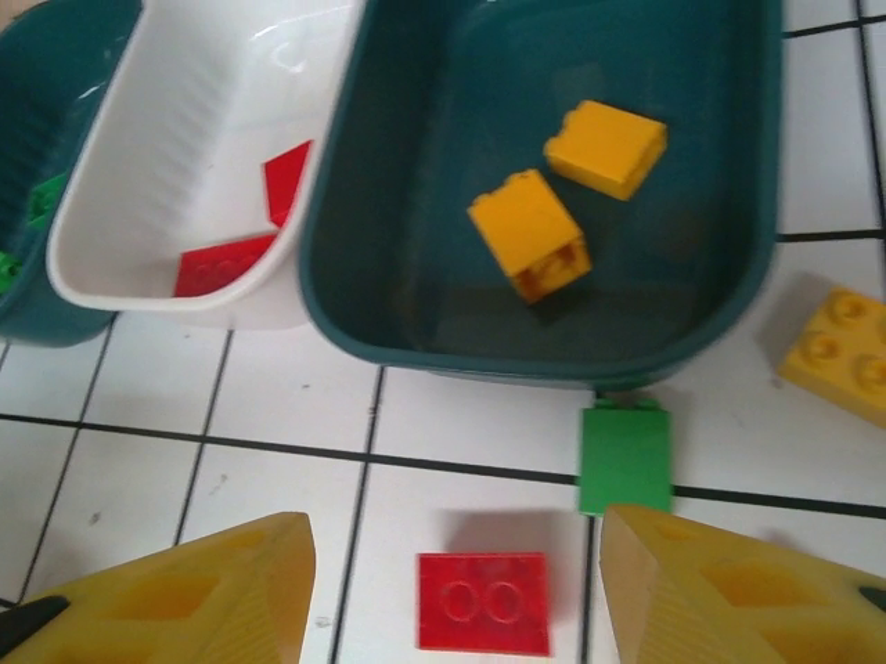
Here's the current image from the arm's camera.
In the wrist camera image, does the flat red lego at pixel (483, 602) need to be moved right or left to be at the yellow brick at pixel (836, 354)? right
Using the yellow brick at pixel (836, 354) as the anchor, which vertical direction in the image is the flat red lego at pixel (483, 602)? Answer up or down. down
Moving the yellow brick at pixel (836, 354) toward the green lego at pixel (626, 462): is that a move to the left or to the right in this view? left
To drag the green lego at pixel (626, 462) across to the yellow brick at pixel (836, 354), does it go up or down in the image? up
